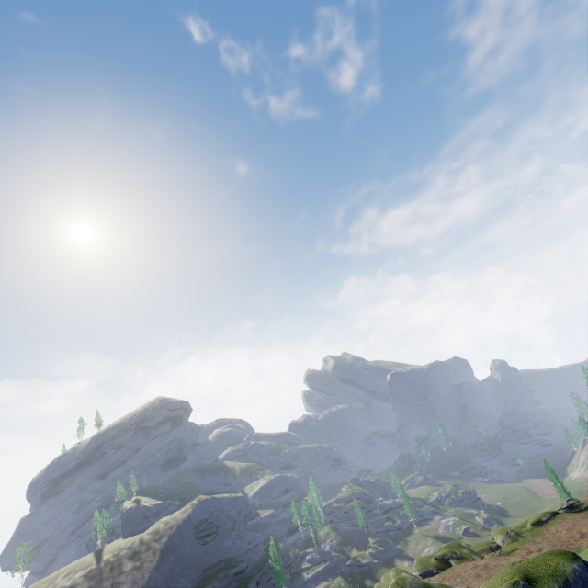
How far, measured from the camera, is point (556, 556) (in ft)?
86.1

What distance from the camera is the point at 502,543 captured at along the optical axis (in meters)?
50.2

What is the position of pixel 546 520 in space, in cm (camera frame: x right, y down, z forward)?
(4482, 4025, 5225)

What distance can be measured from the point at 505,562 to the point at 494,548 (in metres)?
6.75

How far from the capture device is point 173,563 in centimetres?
7962

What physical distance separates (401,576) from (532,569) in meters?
12.9

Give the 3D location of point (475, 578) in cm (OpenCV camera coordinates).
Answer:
(2523, 3953, 4088)

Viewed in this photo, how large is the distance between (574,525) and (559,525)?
2.19m

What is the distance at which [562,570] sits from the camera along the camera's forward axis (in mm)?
25109

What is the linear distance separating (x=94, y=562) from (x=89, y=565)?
101 centimetres

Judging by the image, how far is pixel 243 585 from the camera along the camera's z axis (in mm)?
76938

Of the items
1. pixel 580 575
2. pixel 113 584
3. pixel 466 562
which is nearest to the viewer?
pixel 580 575

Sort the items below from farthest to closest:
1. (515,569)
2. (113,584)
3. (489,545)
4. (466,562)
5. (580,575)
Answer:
1. (113,584)
2. (489,545)
3. (466,562)
4. (515,569)
5. (580,575)

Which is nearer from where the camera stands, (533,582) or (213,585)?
(533,582)

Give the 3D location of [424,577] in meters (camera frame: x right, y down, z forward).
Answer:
(20.39, 44.14, 45.78)

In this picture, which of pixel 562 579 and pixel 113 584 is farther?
pixel 113 584

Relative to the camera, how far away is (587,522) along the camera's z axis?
1909 inches

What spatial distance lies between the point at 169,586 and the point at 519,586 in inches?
3417

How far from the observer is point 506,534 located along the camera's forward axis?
5072 cm

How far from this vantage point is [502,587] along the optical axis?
84.4 feet

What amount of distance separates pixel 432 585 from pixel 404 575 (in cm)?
273

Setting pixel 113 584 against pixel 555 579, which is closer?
pixel 555 579

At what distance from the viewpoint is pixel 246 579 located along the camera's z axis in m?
79.1
